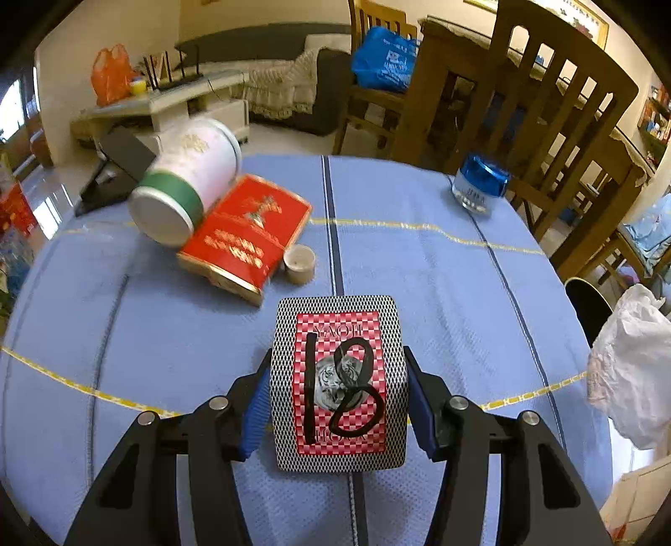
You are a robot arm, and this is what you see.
Range to the surface at x=339, y=141, in cm? Leave out the unit.

115.1

What's the depth of the table at x=440, y=294 in this frame, in cm? Leave out the unit.

18.1

Point to a card box.

x=339, y=380

